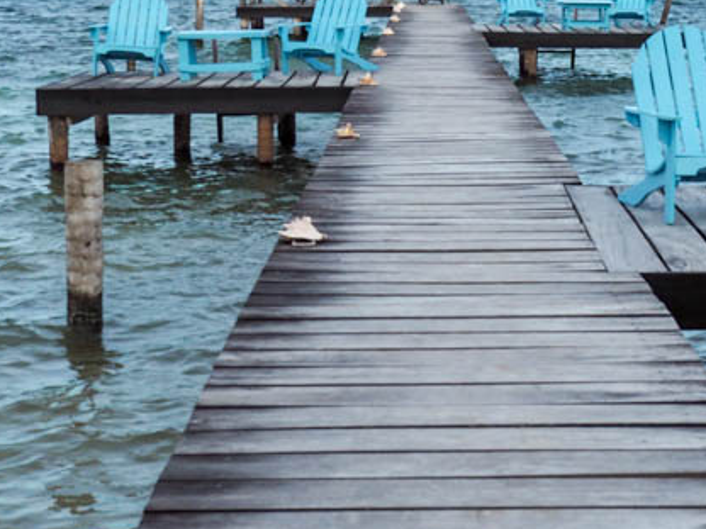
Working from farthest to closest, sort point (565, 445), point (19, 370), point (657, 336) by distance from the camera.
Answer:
point (19, 370), point (657, 336), point (565, 445)

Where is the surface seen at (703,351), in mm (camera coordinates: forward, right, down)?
(7355, 1879, 477)

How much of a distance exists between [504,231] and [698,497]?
3016 millimetres

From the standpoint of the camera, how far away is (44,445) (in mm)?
6148

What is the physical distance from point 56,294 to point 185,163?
16.9ft

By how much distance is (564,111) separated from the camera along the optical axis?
1873cm

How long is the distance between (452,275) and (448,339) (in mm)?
872

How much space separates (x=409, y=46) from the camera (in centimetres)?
1630

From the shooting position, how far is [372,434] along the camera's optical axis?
3.59 m

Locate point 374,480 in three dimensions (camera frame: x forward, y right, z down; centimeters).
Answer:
(329, 5, 50)

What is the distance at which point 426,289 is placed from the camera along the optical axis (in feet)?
16.7

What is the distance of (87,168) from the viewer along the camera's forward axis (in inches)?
295

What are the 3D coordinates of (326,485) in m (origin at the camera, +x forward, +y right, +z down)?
(3.27, -0.06, 0.51)

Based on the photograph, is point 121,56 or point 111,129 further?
point 111,129

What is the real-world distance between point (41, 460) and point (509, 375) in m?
2.62

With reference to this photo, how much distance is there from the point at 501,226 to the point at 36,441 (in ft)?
7.15

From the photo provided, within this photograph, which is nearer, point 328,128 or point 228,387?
point 228,387

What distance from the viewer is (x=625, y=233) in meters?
5.79

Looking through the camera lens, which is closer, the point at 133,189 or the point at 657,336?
the point at 657,336

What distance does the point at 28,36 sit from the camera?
35.1 metres

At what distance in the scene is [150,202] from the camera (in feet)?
39.6

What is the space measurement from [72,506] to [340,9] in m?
8.86

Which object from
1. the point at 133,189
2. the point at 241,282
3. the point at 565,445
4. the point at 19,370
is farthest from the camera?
the point at 133,189
